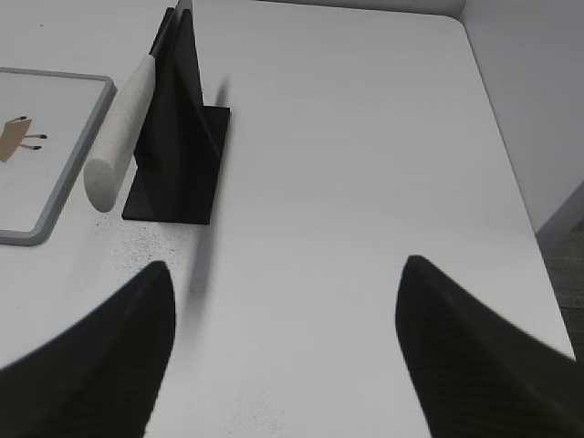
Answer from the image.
Is pixel (301, 420) more remote from the camera than pixel (118, 348)? yes
Now determine: pixel (534, 124) or pixel (402, 403), which is farther from the camera? Pixel (534, 124) sits farther back.
Looking at this photo, what's the depth of pixel (238, 367) in m? Round it. I'd say 0.33 meters.
How far apart, point to point, are pixel (402, 403) and pixel (407, 216) in m? Round it. ~0.17 meters
For my depth test, please say which of pixel (165, 78) and pixel (407, 216) is the farther object. Pixel (407, 216).
How far would I have to move to get from pixel (534, 124) to pixel (301, 420) in a straight line in m? Round it. Estimated: 0.35 meters.
